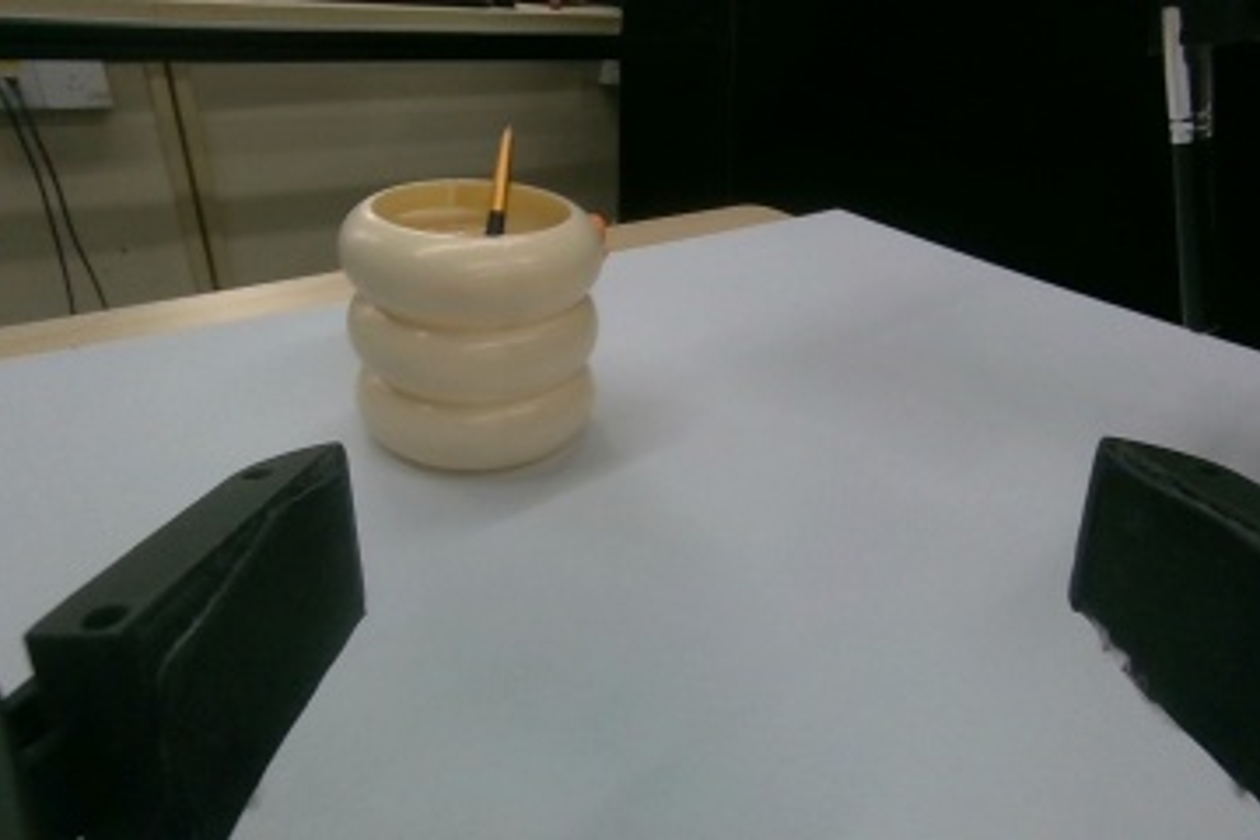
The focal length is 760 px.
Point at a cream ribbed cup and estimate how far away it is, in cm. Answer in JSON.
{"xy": [474, 323], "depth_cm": 27.5}
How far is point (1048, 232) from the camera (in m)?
1.002
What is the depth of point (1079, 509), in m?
0.330
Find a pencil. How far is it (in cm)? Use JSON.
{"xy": [495, 218], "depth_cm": 32.2}
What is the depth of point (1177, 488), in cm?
7.6
